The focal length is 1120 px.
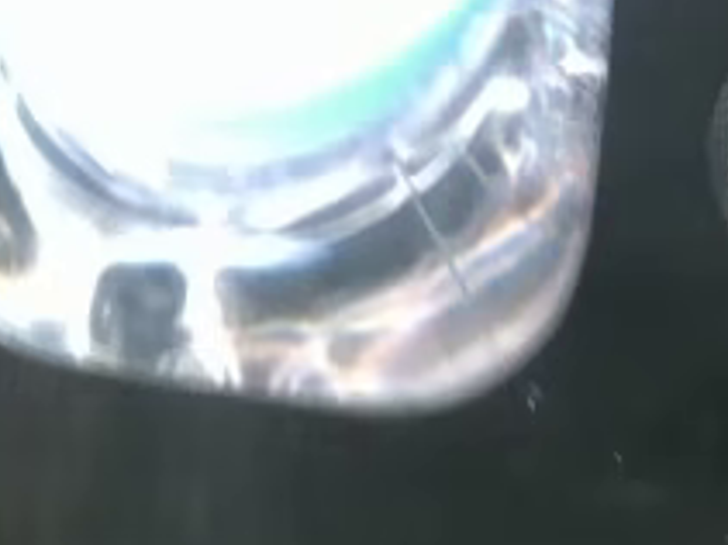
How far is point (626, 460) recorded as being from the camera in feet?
0.695

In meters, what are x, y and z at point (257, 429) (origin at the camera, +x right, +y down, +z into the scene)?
(-0.020, 0.029, 0.210)

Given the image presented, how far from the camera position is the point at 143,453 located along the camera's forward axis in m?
0.209

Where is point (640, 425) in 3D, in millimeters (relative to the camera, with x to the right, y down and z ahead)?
(48, 27, 212)

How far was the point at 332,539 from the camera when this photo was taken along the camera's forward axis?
20.9 cm

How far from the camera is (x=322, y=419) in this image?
0.211 m

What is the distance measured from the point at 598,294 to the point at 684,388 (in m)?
0.022

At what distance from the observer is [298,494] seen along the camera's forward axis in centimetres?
20.9

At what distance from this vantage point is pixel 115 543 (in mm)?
207

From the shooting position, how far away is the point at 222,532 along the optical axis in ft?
0.683

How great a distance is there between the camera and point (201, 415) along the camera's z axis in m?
0.210

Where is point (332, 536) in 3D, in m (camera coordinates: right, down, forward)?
(-0.006, 0.047, 0.209)

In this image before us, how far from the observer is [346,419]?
8.30 inches
